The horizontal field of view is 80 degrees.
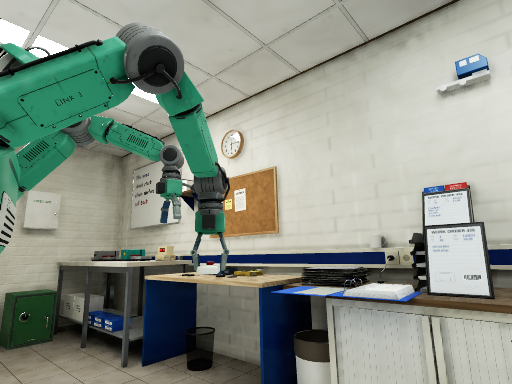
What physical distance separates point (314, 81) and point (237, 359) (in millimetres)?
2549

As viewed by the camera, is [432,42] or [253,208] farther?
[253,208]

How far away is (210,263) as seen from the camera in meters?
0.741

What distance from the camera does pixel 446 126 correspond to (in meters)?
1.893

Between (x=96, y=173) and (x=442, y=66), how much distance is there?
4.423 metres

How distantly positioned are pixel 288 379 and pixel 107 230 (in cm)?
357.8

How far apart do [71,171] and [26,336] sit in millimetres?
2092

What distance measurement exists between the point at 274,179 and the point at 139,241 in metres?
2.421

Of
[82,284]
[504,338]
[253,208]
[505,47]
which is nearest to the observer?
[504,338]

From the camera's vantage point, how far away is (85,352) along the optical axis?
3.036 metres

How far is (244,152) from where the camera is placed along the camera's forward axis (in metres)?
3.046

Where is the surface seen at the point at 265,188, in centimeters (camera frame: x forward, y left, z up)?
(277.9, -8.7, 3.2)

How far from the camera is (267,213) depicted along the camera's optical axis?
2.724 meters

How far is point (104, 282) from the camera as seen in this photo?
4.367 metres

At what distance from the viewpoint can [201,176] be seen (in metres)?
0.750

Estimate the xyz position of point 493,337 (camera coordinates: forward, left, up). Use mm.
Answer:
(1148, -899, -551)

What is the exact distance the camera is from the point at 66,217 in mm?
4123

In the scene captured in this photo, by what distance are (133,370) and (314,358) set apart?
5.456 feet

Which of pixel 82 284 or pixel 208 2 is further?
pixel 82 284

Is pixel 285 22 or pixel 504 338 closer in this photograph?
pixel 504 338

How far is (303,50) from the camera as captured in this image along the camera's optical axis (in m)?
2.403

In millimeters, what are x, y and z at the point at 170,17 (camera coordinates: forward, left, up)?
(2039, 575, 1173)

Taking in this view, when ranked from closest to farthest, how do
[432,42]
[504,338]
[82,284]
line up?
[504,338] → [432,42] → [82,284]
